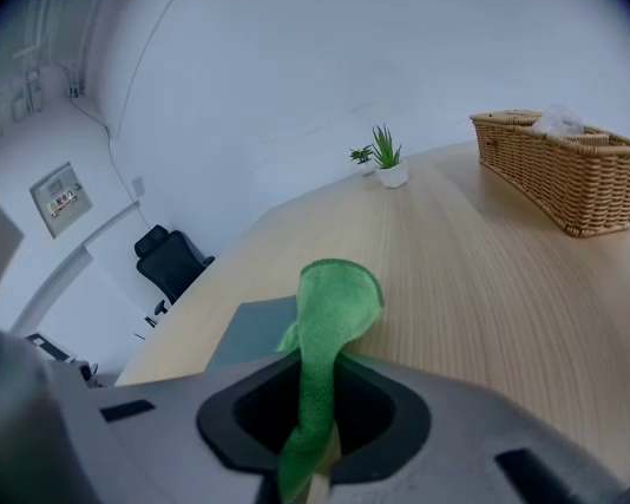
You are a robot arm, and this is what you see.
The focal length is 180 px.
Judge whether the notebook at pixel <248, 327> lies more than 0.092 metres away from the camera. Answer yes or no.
Yes
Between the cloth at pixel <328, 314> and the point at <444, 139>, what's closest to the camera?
The cloth at pixel <328, 314>
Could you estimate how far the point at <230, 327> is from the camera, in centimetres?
21.4 centimetres
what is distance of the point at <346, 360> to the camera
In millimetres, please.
83 millimetres
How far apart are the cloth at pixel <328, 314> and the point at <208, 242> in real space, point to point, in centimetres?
160.4 centimetres
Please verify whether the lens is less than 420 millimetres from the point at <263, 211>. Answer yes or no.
No
